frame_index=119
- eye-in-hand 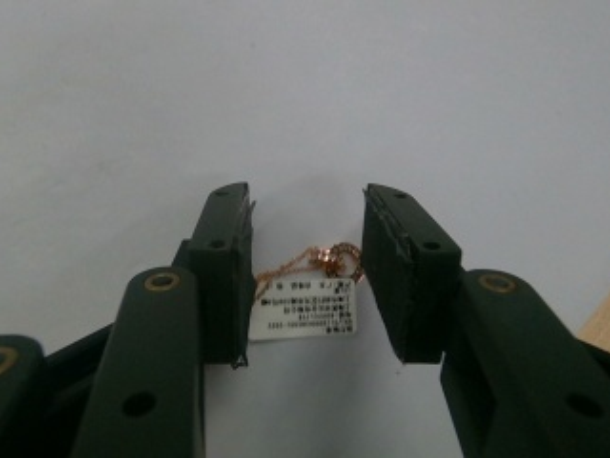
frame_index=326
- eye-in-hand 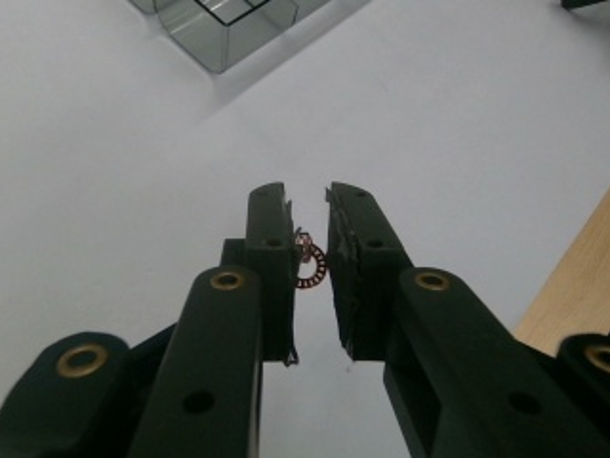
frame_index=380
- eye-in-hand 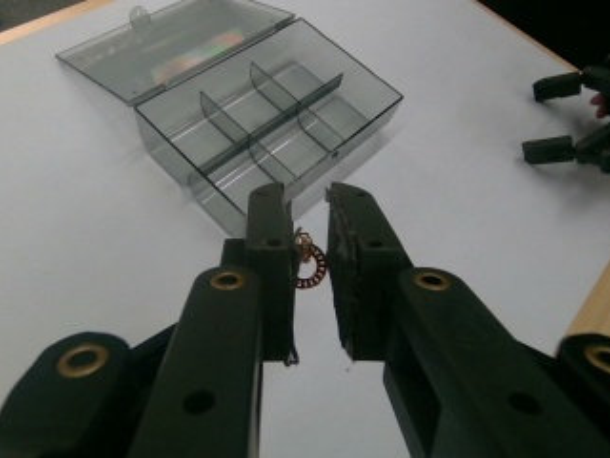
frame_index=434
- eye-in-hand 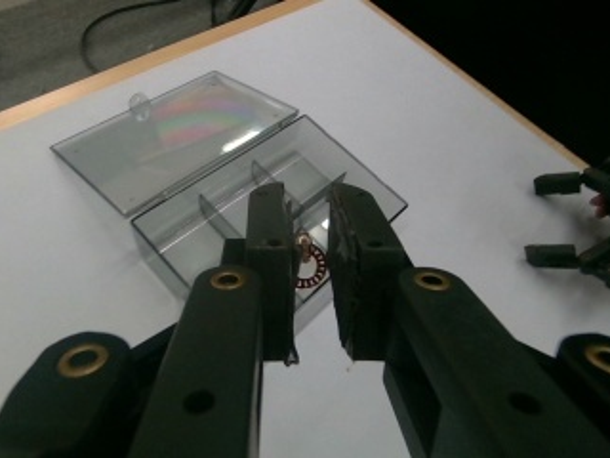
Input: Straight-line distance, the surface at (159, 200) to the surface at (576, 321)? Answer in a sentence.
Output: A string stretched from the surface at (159, 200) to the surface at (576, 321) would measure 381 millimeters.
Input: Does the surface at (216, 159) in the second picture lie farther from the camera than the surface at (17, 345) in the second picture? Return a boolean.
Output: True
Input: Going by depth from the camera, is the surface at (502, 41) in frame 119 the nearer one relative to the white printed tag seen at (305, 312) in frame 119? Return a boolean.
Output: False
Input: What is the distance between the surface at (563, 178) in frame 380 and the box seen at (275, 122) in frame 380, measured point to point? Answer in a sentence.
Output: Measured in 3D, the distance from the surface at (563, 178) in frame 380 to the box seen at (275, 122) in frame 380 is 289 millimeters.
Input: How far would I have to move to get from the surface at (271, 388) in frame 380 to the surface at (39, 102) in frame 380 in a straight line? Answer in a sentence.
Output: The surface at (271, 388) in frame 380 and the surface at (39, 102) in frame 380 sit about 297 millimeters from each other.
